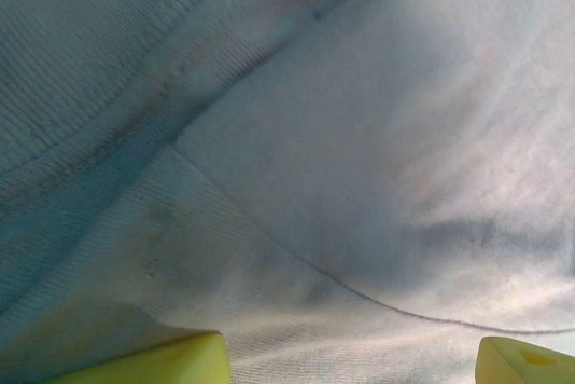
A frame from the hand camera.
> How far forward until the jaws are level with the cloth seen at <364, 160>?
2.9 cm
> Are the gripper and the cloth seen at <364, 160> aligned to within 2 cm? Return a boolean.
false
